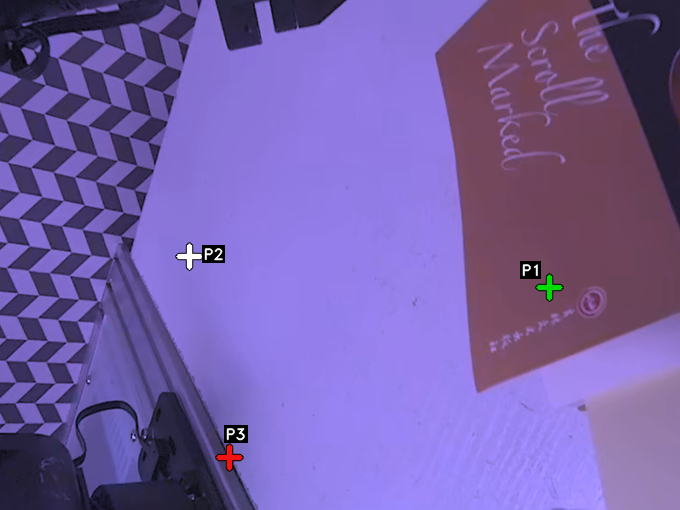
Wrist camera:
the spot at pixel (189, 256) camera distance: 18 inches.
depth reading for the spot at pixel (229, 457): 15 inches.
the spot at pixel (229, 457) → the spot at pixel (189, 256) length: 6 inches.
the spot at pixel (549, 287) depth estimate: 8 inches.
